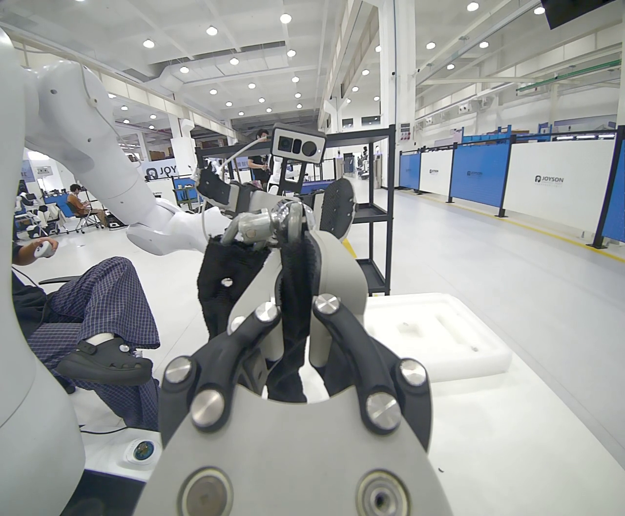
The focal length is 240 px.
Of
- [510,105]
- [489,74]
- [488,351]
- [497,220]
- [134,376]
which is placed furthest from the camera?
[489,74]

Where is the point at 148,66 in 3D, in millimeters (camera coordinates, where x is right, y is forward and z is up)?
(-3123, 4519, 3666)

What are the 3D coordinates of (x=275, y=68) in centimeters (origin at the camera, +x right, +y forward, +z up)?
(-66.2, 533.6, 417.2)

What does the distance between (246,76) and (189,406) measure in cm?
678.7

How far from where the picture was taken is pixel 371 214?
1009 mm

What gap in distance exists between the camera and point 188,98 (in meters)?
5.548

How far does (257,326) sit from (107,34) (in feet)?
19.055

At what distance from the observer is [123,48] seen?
384.7 cm

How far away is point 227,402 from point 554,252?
10.556ft

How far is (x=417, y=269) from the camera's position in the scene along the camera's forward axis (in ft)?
6.705

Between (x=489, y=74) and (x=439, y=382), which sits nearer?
(x=439, y=382)

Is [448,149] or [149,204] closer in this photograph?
[149,204]

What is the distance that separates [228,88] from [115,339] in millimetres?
6676

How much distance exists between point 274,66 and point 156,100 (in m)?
2.684

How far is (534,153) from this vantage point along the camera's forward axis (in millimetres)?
2620

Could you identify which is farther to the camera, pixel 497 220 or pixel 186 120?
pixel 186 120

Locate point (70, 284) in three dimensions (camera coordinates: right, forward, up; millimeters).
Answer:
(-749, 726, -115)

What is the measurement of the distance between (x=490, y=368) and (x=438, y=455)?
0.188 m

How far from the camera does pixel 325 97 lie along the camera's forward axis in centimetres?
556.2

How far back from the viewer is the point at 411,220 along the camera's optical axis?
3.515 metres

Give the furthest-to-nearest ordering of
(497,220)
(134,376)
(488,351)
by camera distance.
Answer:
(497,220) > (134,376) > (488,351)

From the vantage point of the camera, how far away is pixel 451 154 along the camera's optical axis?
4.034 m

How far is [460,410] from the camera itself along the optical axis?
0.344 metres
